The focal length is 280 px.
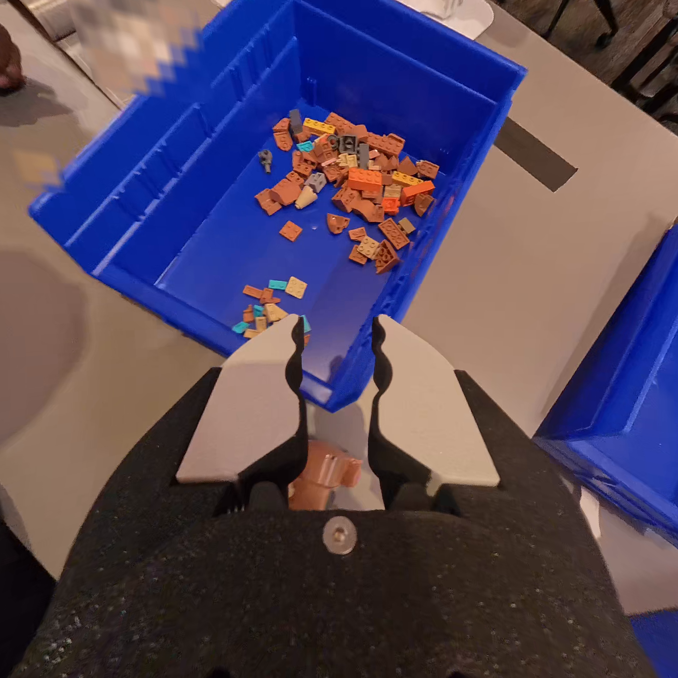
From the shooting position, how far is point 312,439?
0.244m

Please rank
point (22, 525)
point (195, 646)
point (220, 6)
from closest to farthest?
point (195, 646) < point (22, 525) < point (220, 6)

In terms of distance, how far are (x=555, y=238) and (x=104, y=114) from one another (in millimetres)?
491

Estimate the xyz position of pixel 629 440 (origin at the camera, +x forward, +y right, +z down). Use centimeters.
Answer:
(31.7, 32.3, 11.3)

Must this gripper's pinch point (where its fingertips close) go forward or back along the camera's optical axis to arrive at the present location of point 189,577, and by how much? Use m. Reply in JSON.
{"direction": "back", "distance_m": 0.100}

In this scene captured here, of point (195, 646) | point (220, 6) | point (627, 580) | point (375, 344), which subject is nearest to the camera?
point (195, 646)

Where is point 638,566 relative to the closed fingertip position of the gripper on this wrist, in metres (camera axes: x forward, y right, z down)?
(0.168, 0.329, 0.259)

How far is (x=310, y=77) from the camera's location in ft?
0.959

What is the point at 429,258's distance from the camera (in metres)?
0.174

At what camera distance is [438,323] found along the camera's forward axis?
0.275 m

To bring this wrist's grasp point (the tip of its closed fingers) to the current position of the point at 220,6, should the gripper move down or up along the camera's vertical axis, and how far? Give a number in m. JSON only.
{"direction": "up", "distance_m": 0.377}

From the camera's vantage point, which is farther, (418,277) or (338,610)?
(418,277)

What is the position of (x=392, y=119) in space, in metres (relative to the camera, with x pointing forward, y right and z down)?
(0.289, 0.054, -0.223)

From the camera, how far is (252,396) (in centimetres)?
8.2

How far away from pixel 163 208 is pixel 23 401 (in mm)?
194

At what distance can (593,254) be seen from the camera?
0.307 m

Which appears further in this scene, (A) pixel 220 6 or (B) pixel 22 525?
(A) pixel 220 6

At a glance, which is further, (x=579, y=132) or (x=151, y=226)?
(x=579, y=132)

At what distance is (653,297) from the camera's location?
10.69 inches

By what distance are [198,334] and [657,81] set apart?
2614mm

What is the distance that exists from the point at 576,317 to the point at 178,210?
15.36 inches

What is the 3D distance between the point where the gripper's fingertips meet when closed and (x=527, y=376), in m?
0.225

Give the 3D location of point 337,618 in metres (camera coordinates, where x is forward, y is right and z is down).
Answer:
(0.041, 0.000, 0.040)

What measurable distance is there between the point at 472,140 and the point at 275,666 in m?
0.346

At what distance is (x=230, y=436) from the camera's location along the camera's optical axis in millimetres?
71

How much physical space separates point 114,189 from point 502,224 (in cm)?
34.7

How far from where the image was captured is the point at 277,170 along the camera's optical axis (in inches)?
11.57
